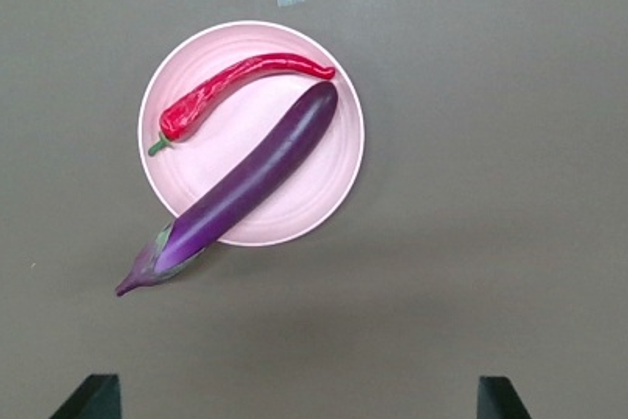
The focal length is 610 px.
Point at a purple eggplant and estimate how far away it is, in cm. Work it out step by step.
Pixel: (281, 153)
Edge pixels: (141, 285), (338, 95)
Apparent size = sqrt((338 - 141)^2 + (285 - 95)^2) = 274 px
Actual size ≈ 23.2 cm
Depth = focal length * actual size / apparent size = 610 * 23.2 / 274 = 51.6 cm
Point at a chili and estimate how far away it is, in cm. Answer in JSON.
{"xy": [181, 119], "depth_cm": 52.8}
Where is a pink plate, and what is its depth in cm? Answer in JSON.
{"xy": [184, 170], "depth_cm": 55.0}
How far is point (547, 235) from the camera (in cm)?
56.4
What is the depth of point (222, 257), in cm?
56.5
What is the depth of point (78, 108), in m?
0.551
